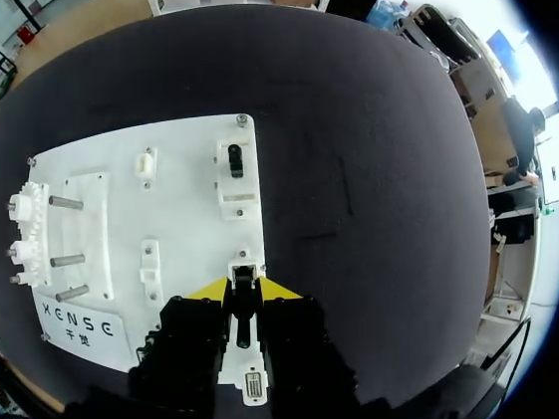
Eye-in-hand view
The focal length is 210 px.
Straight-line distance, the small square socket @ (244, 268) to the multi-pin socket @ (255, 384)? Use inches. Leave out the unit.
3.3
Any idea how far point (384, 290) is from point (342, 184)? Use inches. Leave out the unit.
4.8
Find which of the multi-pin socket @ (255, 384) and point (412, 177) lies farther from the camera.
point (412, 177)
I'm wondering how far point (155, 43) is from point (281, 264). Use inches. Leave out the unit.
12.0
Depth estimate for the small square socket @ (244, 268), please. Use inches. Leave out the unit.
5.6
